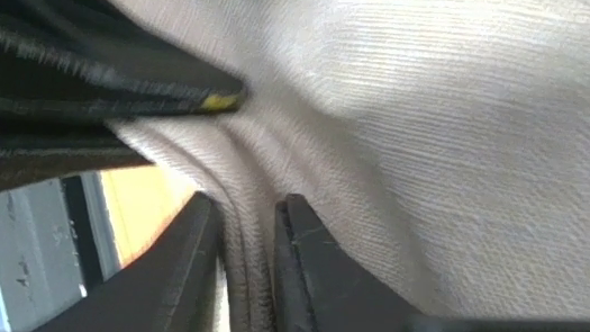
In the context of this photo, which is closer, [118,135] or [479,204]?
[479,204]

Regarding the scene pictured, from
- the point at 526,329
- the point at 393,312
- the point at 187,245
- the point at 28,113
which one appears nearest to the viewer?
the point at 526,329

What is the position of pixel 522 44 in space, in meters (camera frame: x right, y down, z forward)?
(0.035, -0.019, 0.113)

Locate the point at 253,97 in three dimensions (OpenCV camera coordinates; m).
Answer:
(-0.010, -0.016, 0.162)

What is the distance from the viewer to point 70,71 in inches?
5.21

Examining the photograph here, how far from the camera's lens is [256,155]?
0.15 metres

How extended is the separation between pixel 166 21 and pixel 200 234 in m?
0.08

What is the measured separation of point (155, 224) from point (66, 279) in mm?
100

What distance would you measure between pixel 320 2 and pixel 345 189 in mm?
37

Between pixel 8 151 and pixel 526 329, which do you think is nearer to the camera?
pixel 526 329

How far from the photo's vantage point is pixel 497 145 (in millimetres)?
121

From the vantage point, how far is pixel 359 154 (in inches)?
5.62

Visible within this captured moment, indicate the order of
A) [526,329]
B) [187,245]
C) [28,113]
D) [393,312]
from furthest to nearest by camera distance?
[28,113]
[187,245]
[393,312]
[526,329]

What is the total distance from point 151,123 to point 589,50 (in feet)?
0.28

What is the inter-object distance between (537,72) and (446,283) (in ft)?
0.14

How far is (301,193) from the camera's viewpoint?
0.491 feet

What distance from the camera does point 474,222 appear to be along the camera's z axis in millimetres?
128

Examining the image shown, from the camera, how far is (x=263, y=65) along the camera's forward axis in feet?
0.52

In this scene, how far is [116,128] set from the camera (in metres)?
0.15

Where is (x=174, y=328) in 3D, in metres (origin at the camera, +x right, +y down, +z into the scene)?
(-0.013, 0.018, 0.080)

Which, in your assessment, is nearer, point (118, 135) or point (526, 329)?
point (526, 329)

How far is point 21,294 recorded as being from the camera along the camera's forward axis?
1.200 ft

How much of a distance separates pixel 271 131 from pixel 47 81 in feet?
0.16
